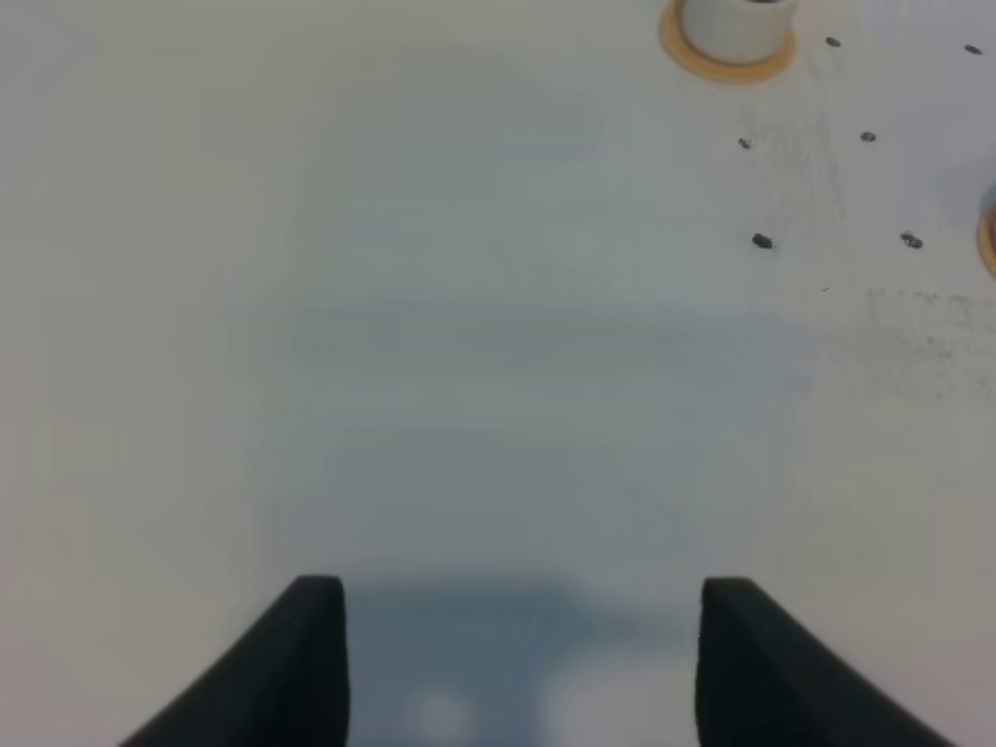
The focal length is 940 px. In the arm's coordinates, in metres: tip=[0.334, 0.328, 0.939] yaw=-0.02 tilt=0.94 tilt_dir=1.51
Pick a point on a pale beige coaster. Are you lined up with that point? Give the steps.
Pale beige coaster: at (682, 53)
Going straight down, the gripper lands: below the image
Gap right in the image ~ 0.098 m
Gap up in the image ~ 0.347 m
Image right, in the arm's axes = (cos(yaw), sin(yaw)) = (cos(-0.02), sin(-0.02)) = (1.000, -0.020)
Image up, in the arm's axes = (-sin(yaw), cos(yaw)) = (0.020, 1.000)
Move = gap right * image right + gap up * image up = 0.098 * (1.000, -0.020) + 0.347 * (0.020, 1.000) = (0.105, 0.345) m
Goal = tip + move = (0.334, 0.328) + (0.105, 0.345) = (0.439, 0.673) m
Distance to move = sqrt(0.105**2 + 0.345**2) = 0.361 m
Lined up (within 0.02 m)? 0.361 >= 0.02, so no
